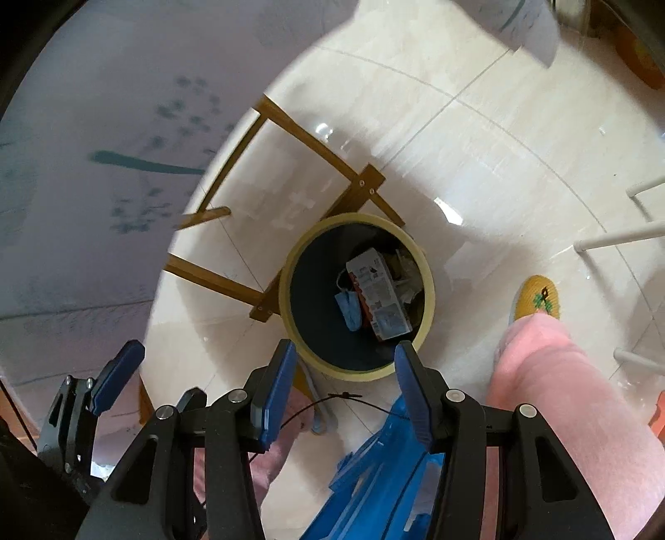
Q1. please estimate depth for the bin at (291, 307)
Report lengths in cm. No need to be exact. Don't use digits.
A1. forty-seven centimetres

Q2. I want to know how far the surface at (480, 317) is from the camera. Report lengths in cm. No need to be exact. Don't use digits.
A2. fifty-six centimetres

Q3. Can you tell me whether the surface at (259, 222) or the surface at (261, 389) is closer to the camera?
A3. the surface at (261, 389)

Q4. Estimate depth: the surface at (399, 153). Report lengths in cm. No need to be exact. Don't use digits.
A4. sixty-five centimetres

Q5. From this vantage point, how far off is the surface at (437, 383), in cm? No need to be exact. Don't use digits.
A5. nine centimetres

